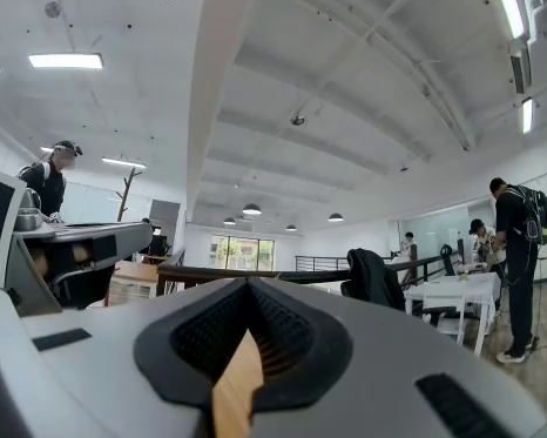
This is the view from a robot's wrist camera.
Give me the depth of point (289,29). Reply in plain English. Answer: Somewhere near 4.8 ft.
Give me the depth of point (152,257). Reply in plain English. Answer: Somewhere near 11.2 ft.
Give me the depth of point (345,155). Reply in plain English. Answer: Somewhere near 14.2 ft.
